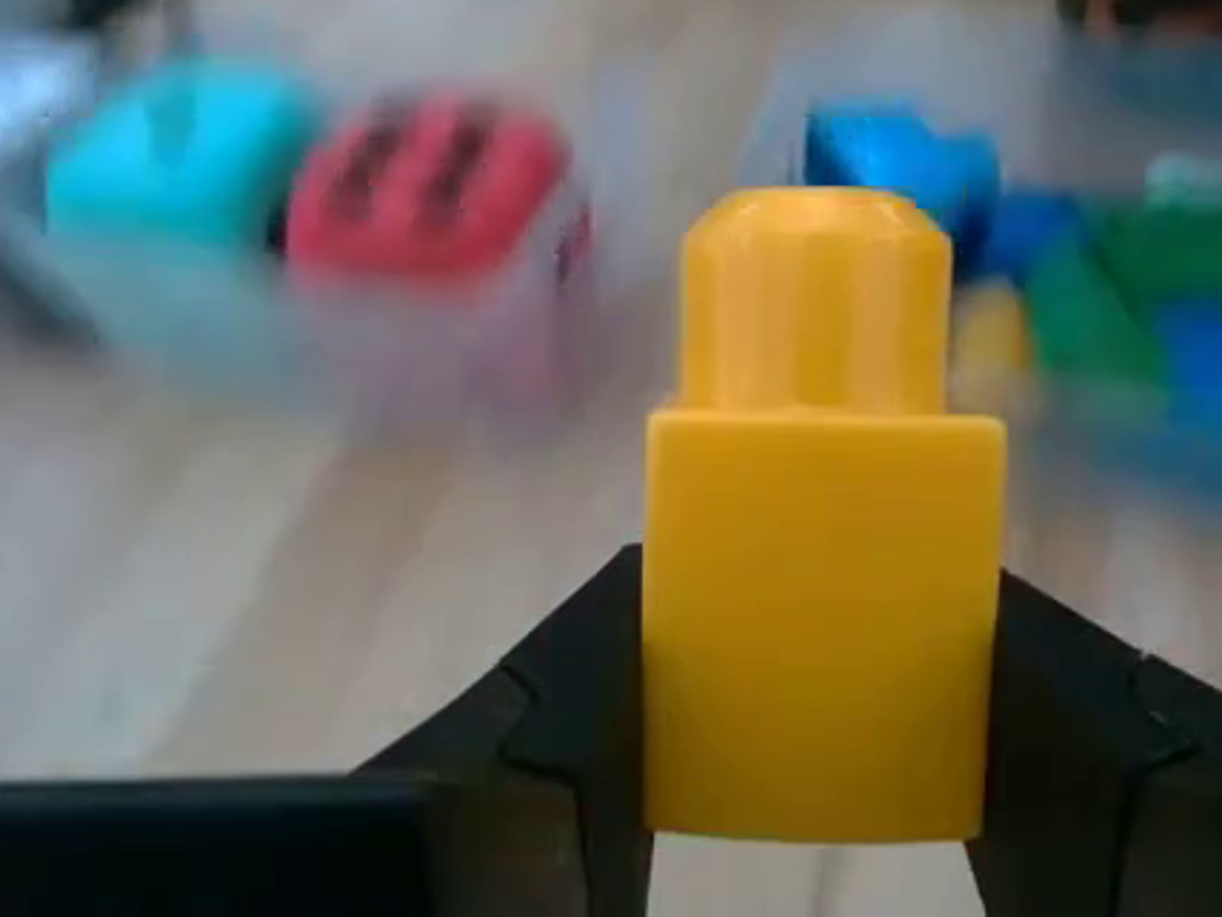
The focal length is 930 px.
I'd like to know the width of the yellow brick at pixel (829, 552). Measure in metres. about 0.032 m
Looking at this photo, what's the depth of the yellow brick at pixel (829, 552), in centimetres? about 8.1 cm
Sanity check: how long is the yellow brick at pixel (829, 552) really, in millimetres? about 59 mm
